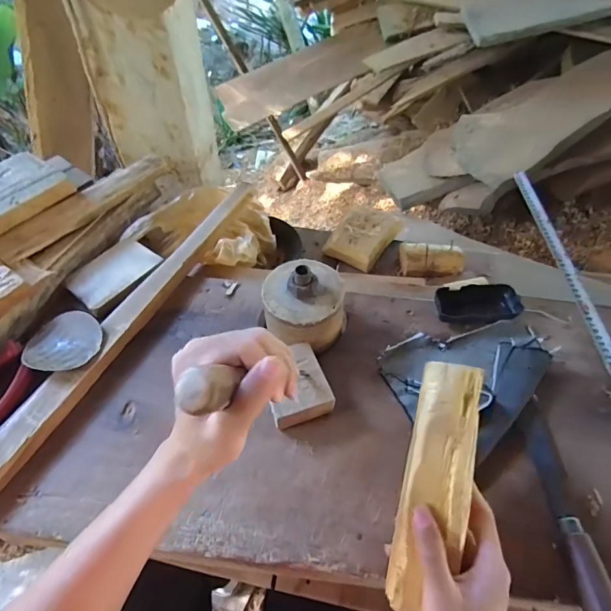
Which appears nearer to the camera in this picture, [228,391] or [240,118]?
[228,391]

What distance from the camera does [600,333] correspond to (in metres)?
0.530

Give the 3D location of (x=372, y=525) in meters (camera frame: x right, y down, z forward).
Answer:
(0.066, 0.219, 0.402)

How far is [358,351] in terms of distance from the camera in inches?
20.63

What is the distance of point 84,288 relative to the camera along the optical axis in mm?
569

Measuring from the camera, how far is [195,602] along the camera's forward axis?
542 mm

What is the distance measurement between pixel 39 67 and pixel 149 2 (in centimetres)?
29.6

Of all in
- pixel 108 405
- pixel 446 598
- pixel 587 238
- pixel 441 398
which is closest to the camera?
pixel 446 598

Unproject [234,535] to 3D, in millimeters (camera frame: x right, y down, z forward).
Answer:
(-71, 229, 401)

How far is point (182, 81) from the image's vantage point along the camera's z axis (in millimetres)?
633

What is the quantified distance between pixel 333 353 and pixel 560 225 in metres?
1.715

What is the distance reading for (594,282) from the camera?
1.524 meters

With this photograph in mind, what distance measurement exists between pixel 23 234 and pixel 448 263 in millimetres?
661

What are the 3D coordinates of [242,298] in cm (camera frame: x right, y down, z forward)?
(-9.1, -1.0, 58.2)

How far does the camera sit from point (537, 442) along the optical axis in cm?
44.2

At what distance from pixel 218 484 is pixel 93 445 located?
0.152 metres

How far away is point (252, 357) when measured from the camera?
27.4cm

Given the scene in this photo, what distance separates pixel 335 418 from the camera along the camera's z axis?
47.1cm

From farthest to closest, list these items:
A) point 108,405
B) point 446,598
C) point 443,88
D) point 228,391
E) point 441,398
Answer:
point 443,88 → point 108,405 → point 441,398 → point 446,598 → point 228,391

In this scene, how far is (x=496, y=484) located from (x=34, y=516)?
1.562ft

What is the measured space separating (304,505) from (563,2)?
2.407m

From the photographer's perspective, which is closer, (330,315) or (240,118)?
(330,315)

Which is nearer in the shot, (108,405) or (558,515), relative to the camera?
(558,515)
